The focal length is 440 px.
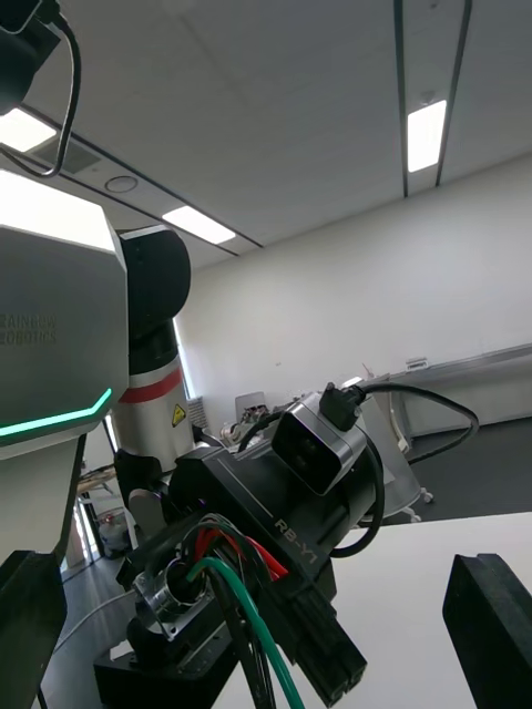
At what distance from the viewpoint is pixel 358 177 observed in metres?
4.483

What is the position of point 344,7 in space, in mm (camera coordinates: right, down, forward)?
(469, -1943, 2397)

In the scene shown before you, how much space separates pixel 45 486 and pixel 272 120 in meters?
3.516

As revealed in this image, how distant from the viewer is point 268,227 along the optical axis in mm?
5326

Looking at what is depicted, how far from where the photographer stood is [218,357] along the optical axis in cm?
619.4

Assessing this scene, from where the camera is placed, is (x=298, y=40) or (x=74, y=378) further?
(x=298, y=40)

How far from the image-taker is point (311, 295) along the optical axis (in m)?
5.673

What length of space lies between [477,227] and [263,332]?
112.82 inches

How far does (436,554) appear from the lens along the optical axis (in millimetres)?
894

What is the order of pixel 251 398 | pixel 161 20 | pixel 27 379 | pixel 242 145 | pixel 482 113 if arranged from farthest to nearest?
pixel 251 398 → pixel 482 113 → pixel 242 145 → pixel 161 20 → pixel 27 379

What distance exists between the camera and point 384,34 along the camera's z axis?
8.717ft

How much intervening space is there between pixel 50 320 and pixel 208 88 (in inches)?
120.13

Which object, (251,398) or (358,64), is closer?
(358,64)

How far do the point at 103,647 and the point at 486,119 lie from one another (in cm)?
492.9

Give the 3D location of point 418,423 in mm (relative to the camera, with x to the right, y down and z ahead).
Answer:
(1882, 809, 5160)

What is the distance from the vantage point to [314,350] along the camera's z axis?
563.0cm

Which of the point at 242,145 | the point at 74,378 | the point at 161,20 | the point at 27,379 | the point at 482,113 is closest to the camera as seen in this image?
the point at 27,379

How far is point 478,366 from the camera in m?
4.780

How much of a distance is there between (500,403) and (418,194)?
2610 mm

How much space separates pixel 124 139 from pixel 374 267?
3.306 metres

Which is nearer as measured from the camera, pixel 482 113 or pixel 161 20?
pixel 161 20

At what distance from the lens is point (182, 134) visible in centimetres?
319.9

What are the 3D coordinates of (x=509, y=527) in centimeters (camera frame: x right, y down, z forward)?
(54.0, 37.3, 93.3)
